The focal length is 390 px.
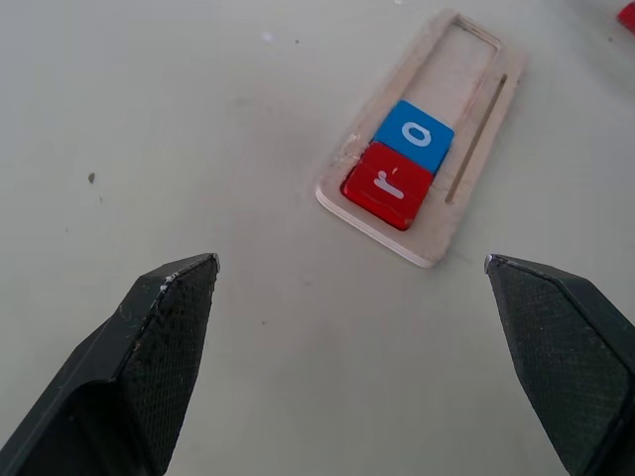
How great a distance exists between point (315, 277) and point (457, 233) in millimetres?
67

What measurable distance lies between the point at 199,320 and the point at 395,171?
0.112m

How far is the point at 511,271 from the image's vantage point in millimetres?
90

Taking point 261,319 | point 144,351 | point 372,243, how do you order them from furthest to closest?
point 372,243 > point 261,319 > point 144,351

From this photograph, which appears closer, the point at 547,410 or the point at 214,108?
the point at 547,410

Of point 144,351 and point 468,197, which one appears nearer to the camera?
point 144,351

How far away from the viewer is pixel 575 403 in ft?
0.221

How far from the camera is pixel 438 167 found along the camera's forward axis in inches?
6.94

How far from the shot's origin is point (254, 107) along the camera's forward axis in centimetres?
17.1

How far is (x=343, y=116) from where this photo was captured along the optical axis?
7.08 inches

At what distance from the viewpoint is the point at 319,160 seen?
0.545ft

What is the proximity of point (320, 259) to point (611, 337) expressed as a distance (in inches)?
3.80

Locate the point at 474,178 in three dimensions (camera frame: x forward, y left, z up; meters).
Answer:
(0.180, -0.073, 0.028)

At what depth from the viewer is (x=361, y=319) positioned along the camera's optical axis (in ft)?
0.458

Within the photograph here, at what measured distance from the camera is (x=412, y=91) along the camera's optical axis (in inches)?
7.79

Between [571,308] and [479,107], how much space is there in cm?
15.8

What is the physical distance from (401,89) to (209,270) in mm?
145

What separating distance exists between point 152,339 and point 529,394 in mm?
77

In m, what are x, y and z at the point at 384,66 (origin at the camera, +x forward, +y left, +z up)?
(0.201, -0.035, 0.090)

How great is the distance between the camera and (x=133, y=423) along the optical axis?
6.0 centimetres

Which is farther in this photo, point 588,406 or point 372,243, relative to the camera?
point 372,243

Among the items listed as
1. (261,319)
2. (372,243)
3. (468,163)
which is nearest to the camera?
(261,319)

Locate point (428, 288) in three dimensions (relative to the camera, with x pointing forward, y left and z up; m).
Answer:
(0.151, -0.043, -0.019)
